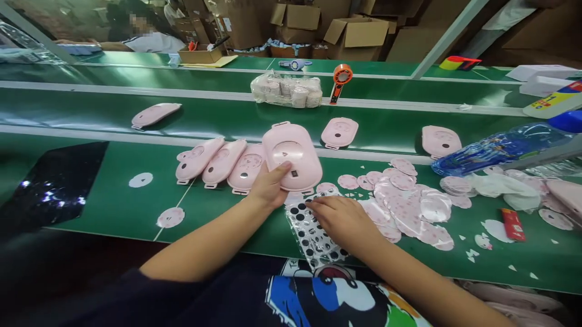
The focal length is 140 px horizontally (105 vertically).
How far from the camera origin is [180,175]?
34.7cm

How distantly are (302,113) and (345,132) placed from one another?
0.821ft

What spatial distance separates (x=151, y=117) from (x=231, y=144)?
1.245 feet

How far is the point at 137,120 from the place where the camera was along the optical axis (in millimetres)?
491

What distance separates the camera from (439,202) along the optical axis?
320mm

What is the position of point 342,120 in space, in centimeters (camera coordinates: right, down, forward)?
(16.8, -18.8, 46.3)

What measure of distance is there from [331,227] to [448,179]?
0.35 metres

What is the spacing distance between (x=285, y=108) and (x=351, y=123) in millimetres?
286

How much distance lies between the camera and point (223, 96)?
2.010 ft

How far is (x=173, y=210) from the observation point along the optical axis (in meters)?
0.31

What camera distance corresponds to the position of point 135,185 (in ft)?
1.18

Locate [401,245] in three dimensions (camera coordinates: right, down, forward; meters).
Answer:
(0.209, 0.203, 0.269)

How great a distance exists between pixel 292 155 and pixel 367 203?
22.3 cm

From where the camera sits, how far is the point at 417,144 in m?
0.45

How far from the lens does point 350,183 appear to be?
347mm

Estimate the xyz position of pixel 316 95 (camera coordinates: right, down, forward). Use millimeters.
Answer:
(94, -327, 515)

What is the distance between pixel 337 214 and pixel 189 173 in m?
0.34

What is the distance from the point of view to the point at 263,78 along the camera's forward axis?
51.6 centimetres
